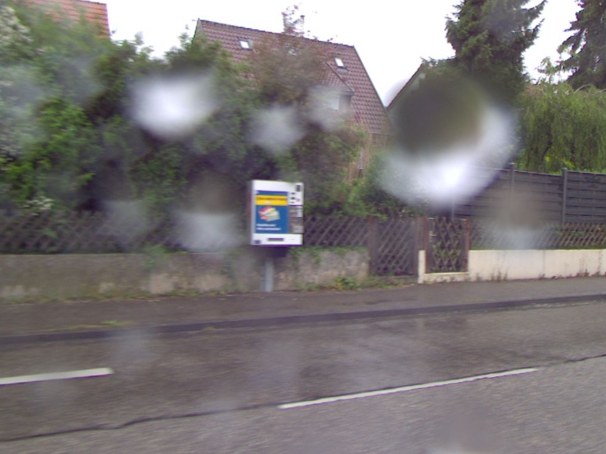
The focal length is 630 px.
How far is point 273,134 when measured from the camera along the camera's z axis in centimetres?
1106

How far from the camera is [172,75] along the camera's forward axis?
10.1 meters

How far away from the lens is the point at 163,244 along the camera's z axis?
33.6 feet

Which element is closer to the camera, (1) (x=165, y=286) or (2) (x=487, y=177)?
(1) (x=165, y=286)

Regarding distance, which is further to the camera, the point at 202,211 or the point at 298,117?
the point at 298,117

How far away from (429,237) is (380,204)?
151cm

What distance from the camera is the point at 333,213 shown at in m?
11.5

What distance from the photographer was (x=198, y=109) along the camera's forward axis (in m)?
10.4

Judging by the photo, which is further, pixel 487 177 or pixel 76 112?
pixel 487 177

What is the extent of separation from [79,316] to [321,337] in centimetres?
421

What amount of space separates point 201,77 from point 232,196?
2.70 metres

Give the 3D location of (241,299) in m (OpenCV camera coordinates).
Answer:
(-0.99, 1.13, 10.32)

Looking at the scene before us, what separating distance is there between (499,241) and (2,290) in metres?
9.71

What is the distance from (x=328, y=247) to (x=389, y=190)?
3.93 metres

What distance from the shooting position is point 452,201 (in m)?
14.0

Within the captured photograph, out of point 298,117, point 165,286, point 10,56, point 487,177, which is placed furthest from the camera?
point 487,177

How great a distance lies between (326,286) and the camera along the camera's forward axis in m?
11.3

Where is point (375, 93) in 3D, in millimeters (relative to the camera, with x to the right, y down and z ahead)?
(4032, -7043, 34737)

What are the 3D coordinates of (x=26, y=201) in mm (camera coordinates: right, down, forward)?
(-3991, -365, 9194)

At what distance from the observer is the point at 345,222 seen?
11717 mm

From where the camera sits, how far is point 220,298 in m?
10.1

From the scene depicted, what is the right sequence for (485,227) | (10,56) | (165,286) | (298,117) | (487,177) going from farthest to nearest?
(487,177) → (485,227) → (298,117) → (165,286) → (10,56)

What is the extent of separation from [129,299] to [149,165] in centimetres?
218
